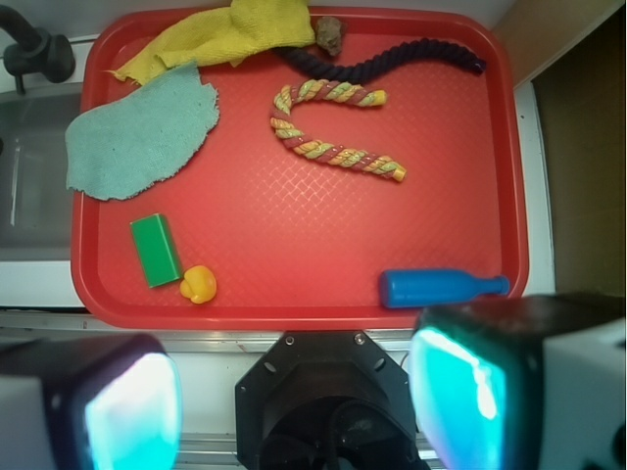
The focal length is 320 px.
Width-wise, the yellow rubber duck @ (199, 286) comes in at 32 millimetres.
